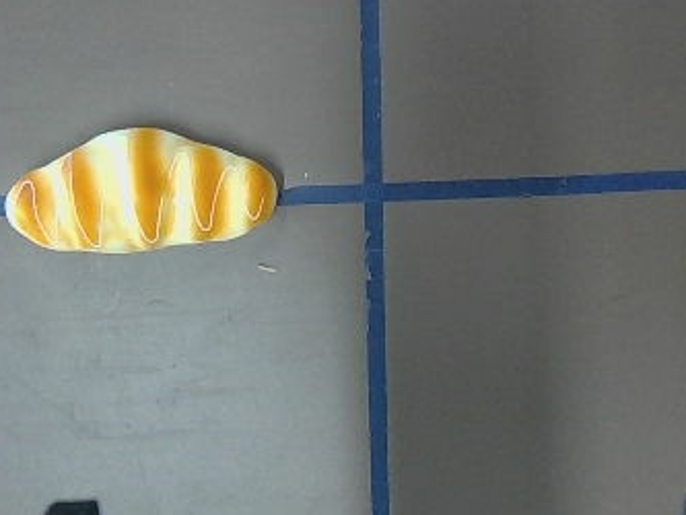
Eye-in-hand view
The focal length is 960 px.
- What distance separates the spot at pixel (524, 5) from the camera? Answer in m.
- Looks like 0.499 metres.
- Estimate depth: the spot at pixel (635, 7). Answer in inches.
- Looks like 19.7 inches.
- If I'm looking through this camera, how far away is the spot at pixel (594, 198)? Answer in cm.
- 51.6 centimetres.
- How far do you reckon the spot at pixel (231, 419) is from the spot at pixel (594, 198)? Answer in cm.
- 22.9 centimetres
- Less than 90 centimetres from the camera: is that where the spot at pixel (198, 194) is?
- yes
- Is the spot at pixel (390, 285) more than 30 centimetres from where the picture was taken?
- yes
